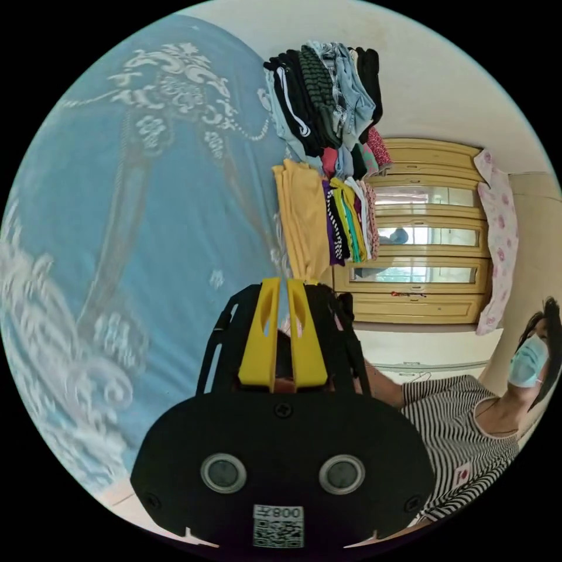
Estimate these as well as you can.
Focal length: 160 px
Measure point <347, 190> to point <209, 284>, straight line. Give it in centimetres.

Around 88.4 centimetres

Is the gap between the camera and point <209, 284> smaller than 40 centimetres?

Yes

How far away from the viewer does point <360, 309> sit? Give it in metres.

Around 2.225 metres

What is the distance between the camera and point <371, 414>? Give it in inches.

Around 1.7 inches

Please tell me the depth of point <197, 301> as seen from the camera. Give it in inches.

Around 10.6 inches

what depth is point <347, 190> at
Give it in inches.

Around 31.1 inches

